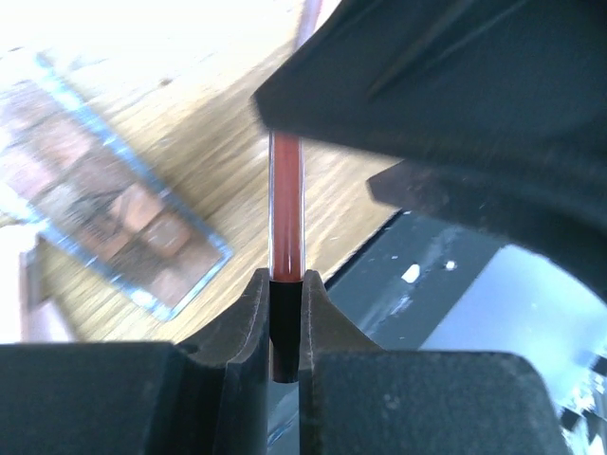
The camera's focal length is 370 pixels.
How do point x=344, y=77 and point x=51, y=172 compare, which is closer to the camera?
Point x=344, y=77.
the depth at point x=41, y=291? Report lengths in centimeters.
About 17.2 cm.
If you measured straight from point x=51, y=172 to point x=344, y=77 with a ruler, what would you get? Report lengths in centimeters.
About 13.9 cm.
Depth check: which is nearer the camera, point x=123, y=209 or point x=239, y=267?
Point x=123, y=209.
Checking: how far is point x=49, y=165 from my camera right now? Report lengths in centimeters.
About 15.7 cm.
